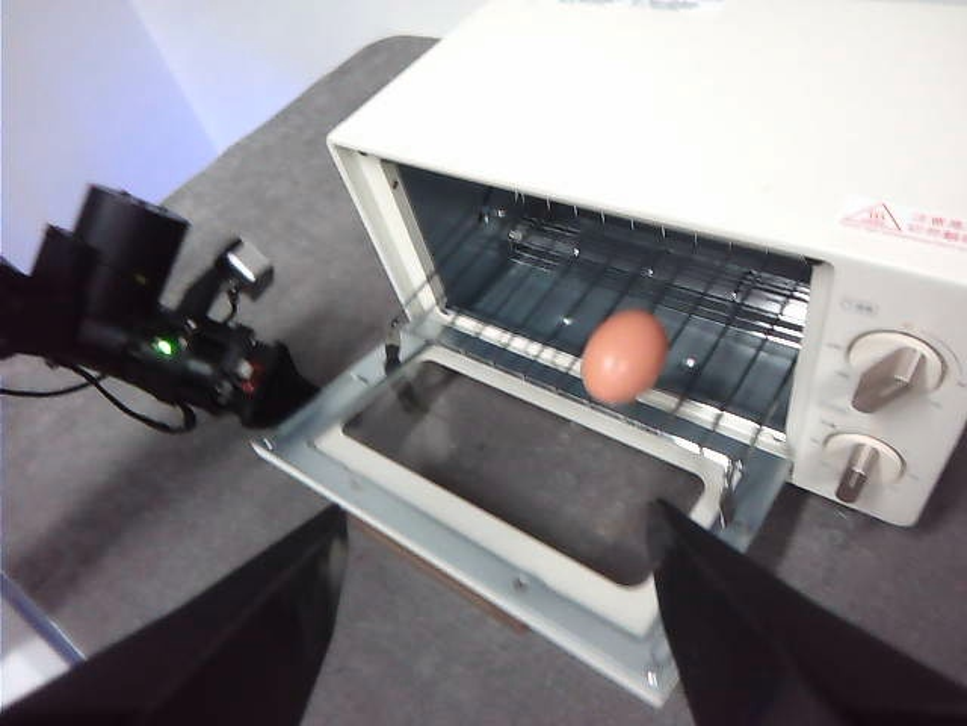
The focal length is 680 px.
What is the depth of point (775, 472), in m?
0.39
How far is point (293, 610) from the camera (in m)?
0.10
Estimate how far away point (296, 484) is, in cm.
50.1
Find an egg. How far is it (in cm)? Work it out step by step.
Pixel: (623, 362)
Endpoints: (624, 310), (624, 403)
Apparent size = 403 - 310 = 93 px
Actual size ≈ 5.2 cm
Distance from the camera = focal length · actual size / apparent size = 680 · 5.2 / 93 = 38.0 cm
